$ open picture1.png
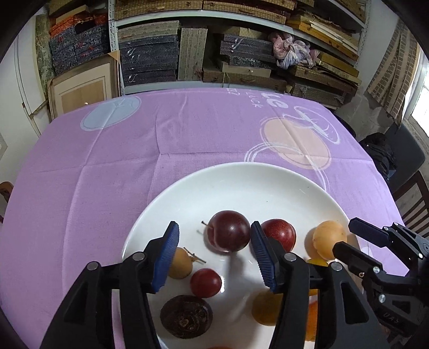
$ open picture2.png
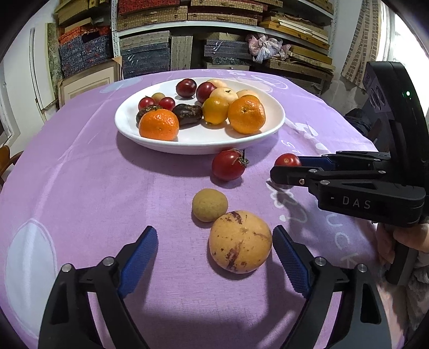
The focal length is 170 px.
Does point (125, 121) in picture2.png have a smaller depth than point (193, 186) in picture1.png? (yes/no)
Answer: no
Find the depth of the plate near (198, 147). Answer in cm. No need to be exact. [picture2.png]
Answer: about 15 cm
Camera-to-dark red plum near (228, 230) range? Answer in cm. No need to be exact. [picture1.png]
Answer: about 13 cm
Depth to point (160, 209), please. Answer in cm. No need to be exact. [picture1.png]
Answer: about 15 cm
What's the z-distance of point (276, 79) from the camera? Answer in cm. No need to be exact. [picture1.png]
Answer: about 98 cm
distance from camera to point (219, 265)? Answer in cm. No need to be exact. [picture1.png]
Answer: about 15 cm
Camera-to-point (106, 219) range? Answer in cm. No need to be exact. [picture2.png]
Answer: about 13 cm
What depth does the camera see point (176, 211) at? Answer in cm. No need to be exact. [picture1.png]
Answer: about 16 cm
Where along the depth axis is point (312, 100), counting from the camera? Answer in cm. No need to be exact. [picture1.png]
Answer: about 102 cm
